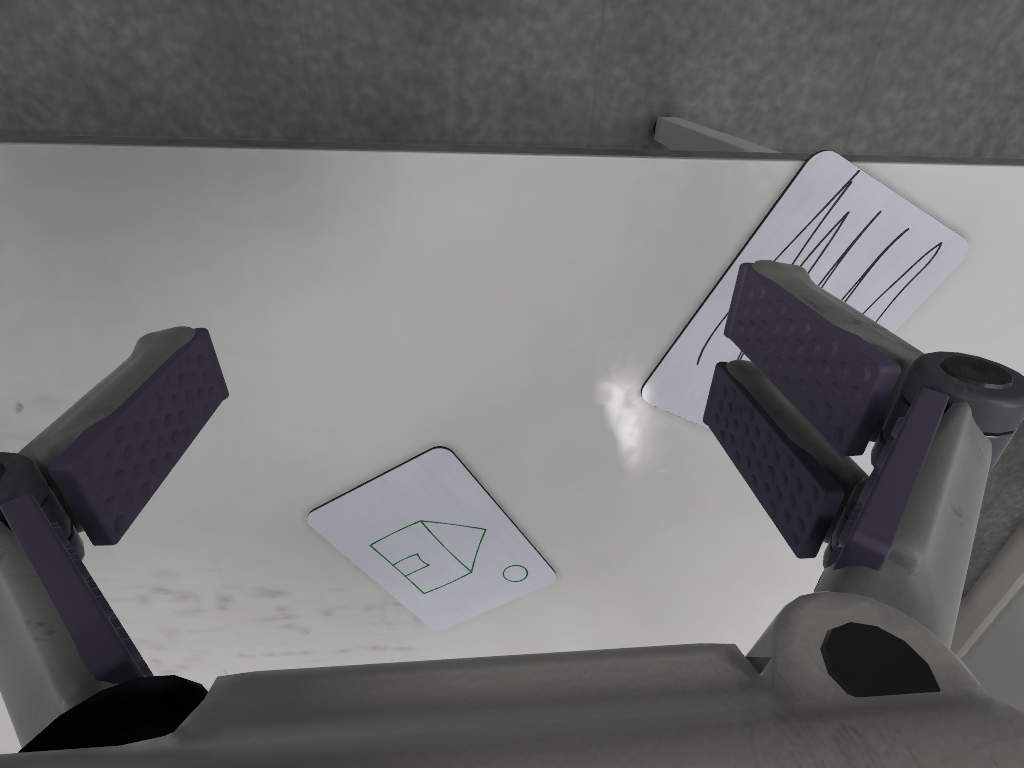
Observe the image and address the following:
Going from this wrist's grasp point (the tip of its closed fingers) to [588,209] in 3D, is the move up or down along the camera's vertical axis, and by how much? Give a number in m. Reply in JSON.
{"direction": "up", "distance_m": 0.099}

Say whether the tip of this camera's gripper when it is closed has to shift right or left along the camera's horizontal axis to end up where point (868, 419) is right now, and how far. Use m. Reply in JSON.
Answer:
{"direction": "right", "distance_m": 0.067}

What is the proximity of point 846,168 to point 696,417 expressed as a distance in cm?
19.0

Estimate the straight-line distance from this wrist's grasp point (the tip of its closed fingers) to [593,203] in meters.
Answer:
0.23

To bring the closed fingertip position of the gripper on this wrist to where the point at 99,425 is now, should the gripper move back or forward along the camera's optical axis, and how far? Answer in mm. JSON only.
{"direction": "back", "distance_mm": 40}

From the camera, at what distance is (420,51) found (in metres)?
0.91

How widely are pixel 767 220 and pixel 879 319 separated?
12.3 cm

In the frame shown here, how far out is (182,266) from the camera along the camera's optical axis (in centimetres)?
32.7

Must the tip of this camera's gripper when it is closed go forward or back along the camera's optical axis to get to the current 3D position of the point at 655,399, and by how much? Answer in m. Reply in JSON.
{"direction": "forward", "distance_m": 0.271}

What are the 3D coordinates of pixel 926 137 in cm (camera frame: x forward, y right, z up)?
(104.1, 80.7, 48.0)

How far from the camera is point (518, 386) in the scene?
1.280 feet

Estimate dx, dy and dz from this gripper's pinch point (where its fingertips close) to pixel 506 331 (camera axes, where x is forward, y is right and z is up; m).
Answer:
(0.236, 0.005, 0.029)

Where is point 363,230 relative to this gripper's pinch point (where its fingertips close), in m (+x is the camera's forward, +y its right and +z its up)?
(0.193, -0.081, 0.085)

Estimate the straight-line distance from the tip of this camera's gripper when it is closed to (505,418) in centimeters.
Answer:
27.7

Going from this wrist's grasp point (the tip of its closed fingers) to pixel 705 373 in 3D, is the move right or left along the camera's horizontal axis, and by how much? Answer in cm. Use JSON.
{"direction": "right", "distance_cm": 15.0}

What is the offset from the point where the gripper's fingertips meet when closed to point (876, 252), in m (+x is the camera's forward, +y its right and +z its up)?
(0.220, 0.247, 0.079)

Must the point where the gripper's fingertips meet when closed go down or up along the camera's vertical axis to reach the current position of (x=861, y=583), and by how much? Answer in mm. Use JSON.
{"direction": "down", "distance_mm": 27}

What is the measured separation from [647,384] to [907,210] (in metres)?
0.19

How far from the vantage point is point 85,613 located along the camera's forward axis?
0.06m

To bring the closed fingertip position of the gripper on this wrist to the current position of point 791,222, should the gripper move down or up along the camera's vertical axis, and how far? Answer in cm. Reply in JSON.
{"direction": "up", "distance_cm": 9.4}
